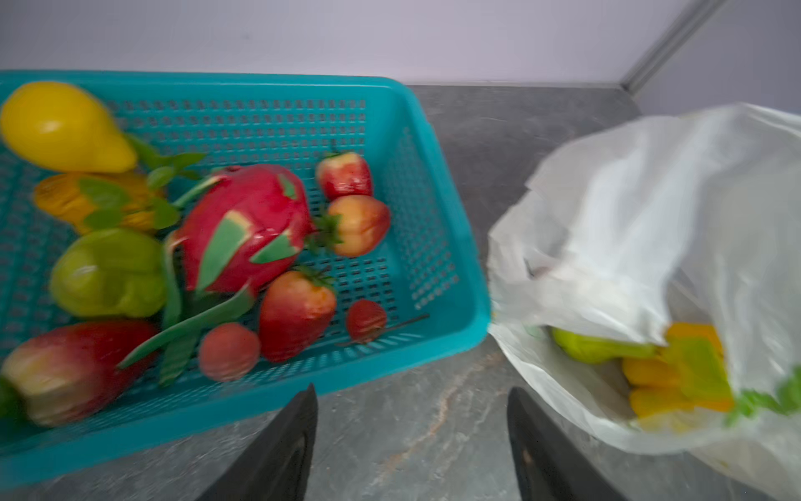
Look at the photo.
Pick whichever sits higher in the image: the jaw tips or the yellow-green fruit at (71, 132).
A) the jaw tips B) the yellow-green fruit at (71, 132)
B
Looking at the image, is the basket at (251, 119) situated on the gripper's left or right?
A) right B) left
B
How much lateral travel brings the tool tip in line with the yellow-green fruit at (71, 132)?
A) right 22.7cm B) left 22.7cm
B
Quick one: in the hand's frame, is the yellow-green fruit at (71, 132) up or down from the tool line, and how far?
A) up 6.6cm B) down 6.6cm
A
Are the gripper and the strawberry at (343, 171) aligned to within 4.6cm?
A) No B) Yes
A
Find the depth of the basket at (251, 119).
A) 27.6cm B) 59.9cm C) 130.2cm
A
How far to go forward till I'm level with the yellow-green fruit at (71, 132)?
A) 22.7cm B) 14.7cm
B
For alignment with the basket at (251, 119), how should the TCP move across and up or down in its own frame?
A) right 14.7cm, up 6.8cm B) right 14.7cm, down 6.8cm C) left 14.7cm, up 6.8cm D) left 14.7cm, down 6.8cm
C
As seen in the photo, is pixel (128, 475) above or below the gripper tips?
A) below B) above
A
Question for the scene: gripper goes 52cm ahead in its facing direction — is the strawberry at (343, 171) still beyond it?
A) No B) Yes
A
